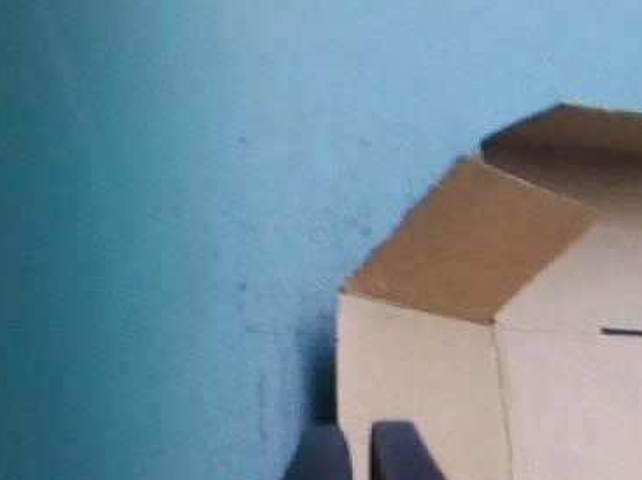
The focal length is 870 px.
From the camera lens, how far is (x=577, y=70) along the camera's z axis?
523mm

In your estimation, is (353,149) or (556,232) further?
(353,149)

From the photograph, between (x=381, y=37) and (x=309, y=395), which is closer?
(x=309, y=395)

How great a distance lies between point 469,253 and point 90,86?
0.708 feet

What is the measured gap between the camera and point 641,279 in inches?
18.53

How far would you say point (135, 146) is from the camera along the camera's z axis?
450mm

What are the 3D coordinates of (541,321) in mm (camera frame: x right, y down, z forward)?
(115, 43, 450)

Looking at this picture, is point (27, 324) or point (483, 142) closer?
point (27, 324)

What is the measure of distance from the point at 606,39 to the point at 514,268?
208 millimetres

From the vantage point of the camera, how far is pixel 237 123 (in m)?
0.466

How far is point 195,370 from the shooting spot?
1.335 feet

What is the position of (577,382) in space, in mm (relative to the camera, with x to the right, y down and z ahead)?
(132, 73, 439)

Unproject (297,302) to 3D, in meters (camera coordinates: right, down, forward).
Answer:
(-0.012, 0.031, 0.430)

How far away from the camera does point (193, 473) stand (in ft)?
1.272

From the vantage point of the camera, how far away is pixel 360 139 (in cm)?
47.6

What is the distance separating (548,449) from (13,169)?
11.66 inches

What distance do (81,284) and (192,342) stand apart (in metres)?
0.059

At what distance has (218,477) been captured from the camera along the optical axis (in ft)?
1.276

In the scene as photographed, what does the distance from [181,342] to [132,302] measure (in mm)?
31

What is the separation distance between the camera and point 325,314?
430 millimetres

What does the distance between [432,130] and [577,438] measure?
18.4 centimetres
